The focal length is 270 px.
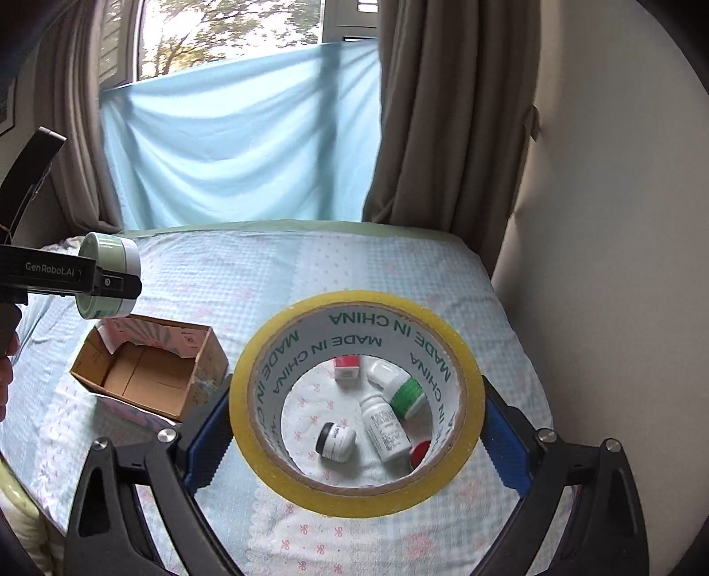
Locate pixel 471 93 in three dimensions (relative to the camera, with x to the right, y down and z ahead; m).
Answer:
(0.331, -0.592, 0.547)

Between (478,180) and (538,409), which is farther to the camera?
(478,180)

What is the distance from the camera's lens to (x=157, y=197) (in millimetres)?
949

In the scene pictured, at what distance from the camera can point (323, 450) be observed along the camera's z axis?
1.111 ft

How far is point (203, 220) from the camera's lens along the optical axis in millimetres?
1039

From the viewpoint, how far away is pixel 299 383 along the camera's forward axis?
0.450 meters

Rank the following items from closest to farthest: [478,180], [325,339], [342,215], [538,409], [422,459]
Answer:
[325,339] → [422,459] → [538,409] → [478,180] → [342,215]

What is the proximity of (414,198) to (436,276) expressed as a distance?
0.287m

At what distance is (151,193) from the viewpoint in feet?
3.043

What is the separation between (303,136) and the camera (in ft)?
2.742

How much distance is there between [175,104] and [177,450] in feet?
4.005

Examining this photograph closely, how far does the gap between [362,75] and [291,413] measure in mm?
987

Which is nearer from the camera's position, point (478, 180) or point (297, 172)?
point (478, 180)

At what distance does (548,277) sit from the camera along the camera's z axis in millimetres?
604

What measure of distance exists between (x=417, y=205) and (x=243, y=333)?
629 mm

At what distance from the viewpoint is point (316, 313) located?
109 mm

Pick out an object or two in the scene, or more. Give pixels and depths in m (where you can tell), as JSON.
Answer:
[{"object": "small black-and-white jar", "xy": [336, 441], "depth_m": 0.339}, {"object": "wall", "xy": [620, 221]}, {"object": "white-and-green bottle", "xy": [406, 391], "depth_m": 0.384}, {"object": "yellow tape roll", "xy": [354, 491], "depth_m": 0.065}, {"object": "white dropper bottle", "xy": [386, 431], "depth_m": 0.355}, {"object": "box", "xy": [150, 371], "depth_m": 0.420}]

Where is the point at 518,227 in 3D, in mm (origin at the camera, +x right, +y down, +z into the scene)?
(527, -243, 738)
